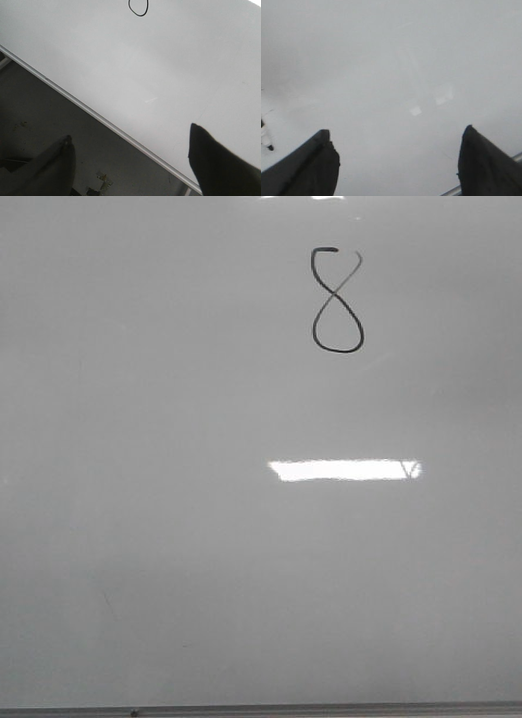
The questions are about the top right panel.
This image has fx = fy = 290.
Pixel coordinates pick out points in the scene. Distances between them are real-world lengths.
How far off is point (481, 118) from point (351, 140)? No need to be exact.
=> 7 in
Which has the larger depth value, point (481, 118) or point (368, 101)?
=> point (481, 118)
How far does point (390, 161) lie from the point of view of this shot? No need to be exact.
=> 15 in
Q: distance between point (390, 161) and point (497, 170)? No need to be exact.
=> 12 in
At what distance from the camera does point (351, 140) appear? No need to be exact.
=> 14 in
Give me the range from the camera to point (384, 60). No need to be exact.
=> 13 in
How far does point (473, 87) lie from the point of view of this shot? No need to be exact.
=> 15 in
